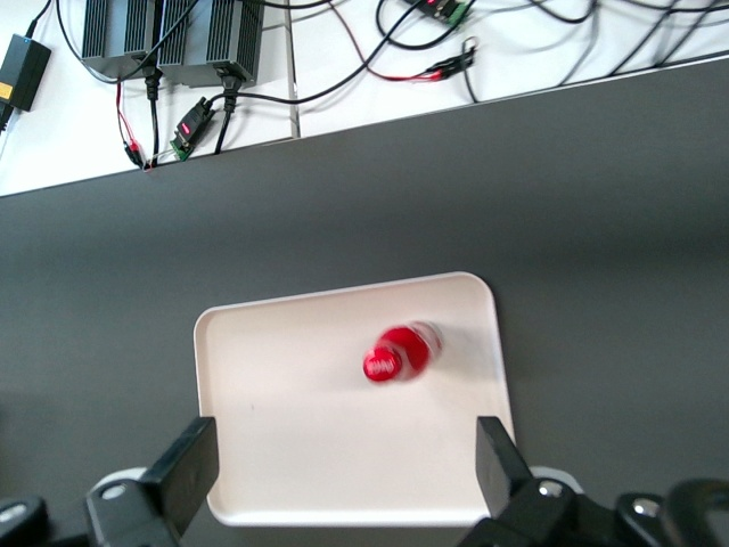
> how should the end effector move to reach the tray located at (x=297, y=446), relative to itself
3.0 in to the left, 7.7 in down, 13.5 in forward
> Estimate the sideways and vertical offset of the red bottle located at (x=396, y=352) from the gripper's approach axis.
1.2 in to the right, 1.3 in down
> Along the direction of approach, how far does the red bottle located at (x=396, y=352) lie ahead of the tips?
About 7.5 in
